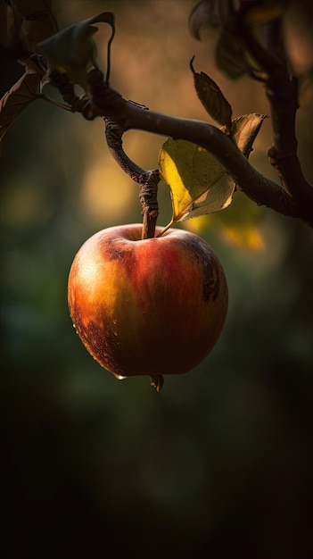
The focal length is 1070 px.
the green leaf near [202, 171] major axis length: 7.4 centimeters
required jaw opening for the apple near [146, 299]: 7.8 centimeters
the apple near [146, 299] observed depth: 51.8 centimeters
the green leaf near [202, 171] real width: 4.2 centimeters
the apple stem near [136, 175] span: 6.0 centimeters
